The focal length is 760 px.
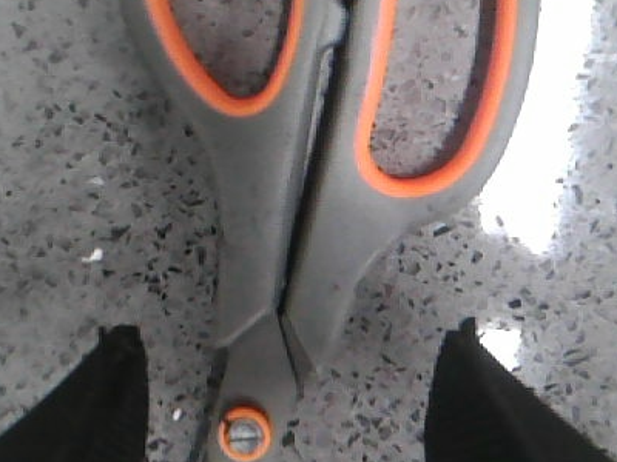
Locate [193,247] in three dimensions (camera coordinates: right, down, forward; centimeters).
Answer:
(-2.4, 0.3, 15.9)

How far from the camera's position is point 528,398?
0.316 feet

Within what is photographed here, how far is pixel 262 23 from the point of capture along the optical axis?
0.491 ft

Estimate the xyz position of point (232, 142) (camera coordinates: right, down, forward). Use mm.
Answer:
(-15, -17, 143)

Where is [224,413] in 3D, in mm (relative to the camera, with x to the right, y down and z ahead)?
(-17, 37, 157)

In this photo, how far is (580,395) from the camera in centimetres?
15.9

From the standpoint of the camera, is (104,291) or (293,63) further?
(104,291)

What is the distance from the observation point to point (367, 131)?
143 millimetres

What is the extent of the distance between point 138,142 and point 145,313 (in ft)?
0.12

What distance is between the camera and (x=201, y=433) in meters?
0.17

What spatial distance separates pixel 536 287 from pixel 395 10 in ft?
0.20

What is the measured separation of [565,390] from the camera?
15.9 centimetres

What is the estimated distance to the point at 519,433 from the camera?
87mm

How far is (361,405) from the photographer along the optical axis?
163 millimetres

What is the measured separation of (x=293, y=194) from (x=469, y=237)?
37 mm

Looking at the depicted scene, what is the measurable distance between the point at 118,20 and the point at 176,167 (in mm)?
32

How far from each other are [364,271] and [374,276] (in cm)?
1.1

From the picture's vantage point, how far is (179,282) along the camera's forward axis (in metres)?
0.16

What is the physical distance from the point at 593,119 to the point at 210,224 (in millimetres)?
79
